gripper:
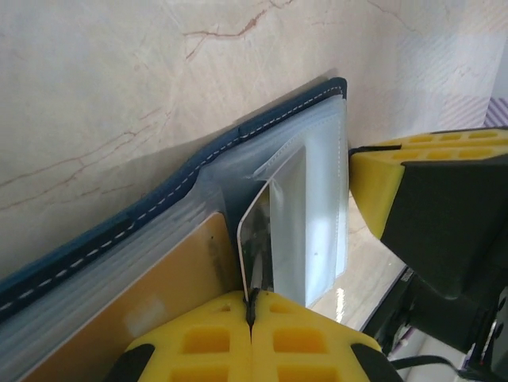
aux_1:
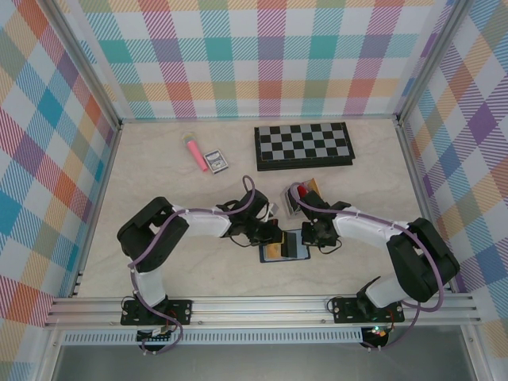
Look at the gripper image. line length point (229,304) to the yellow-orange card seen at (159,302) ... 1.8 centimeters
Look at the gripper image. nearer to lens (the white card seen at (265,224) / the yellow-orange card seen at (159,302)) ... the yellow-orange card
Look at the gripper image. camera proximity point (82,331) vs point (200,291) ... point (82,331)
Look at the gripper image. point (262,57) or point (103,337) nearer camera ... point (103,337)
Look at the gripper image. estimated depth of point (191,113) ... 8.2 centimeters
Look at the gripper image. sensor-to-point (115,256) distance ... 7.3 centimeters
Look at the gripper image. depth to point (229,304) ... 8.0 centimeters
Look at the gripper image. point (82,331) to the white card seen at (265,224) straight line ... 6.0 centimeters
